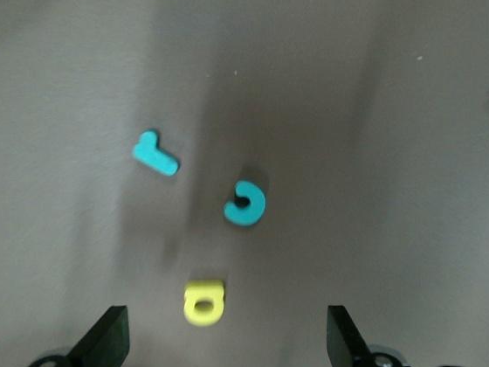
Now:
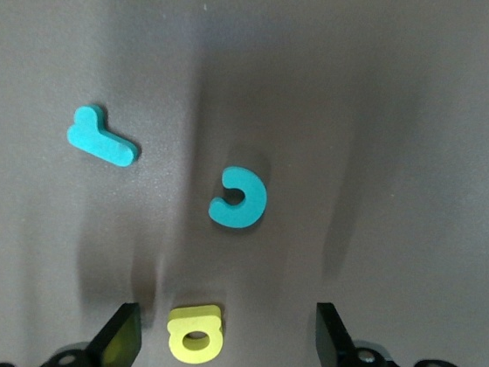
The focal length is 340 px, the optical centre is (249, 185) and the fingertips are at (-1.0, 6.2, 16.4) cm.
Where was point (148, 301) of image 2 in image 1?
[171, 274]
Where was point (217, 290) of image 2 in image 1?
[223, 269]
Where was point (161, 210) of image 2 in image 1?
[189, 207]
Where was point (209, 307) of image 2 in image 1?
[215, 282]
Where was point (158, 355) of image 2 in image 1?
[174, 317]
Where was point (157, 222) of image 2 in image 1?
[185, 216]
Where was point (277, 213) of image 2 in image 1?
[271, 216]
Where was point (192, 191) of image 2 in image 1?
[212, 195]
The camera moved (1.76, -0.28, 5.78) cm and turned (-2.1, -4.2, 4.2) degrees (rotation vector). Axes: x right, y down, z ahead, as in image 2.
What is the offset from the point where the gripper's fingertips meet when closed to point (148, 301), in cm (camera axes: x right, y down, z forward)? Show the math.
Match in image 1: (171, 274)
Lens distortion: small
Without the rotation = (171, 274) rotated by (2.1, 4.2, -4.2) degrees = (203, 264)
Disparity in x = 203 - 148 = 55 px
Pixels from centre = 203 - 249 = -46 px
Depth = (focal length * move right - pixels from centre * move ahead) / disparity = (340 * 1.76 - (-46) * 5.78) / 55 = (598.4 - (-265.88)) / 55 = 864.28 / 55 = 15.7 cm
Right of the camera = (x - centre x) * depth / focal length = (148 - 249) * 15.7 / 340 = -4.7 cm
Down from the camera = (y - centre y) * depth / focal length = (301 - 185) * 15.7 / 340 = 5.4 cm
From the fingertips = (right, down, depth) - fingertips = (-4.7, 5.4, 15.7) - (-1.0, 6.2, 16.4) = (-3.7, -0.8, -0.7) cm
Between the fingers? maybe
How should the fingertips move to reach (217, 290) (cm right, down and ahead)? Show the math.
Match in image 1: (223, 269)
Lens distortion: small
Without the rotation = (223, 269) rotated by (2.1, 4.2, -4.2) degrees = (254, 256)
Disparity in x = 254 - 217 = 37 px
Pixels from centre = 254 - 249 = 5 px
Depth = (focal length * move right - pixels from centre * move ahead) / disparity = (340 * 1.76 - 5 * 5.78) / 37 = (598.4 - 28.9) / 37 = 569.5 / 37 = 15.4 cm
Right of the camera = (x - centre x) * depth / focal length = (217 - 249) * 15.4 / 340 = -1.4 cm
Down from the camera = (y - centre y) * depth / focal length = (290 - 185) * 15.4 / 340 = 4.8 cm
From the fingertips = (right, down, depth) - fingertips = (-1.4, 4.8, 15.4) - (-1.0, 6.2, 16.4) = (-0.4, -1.4, -1.0) cm
Between the fingers? maybe
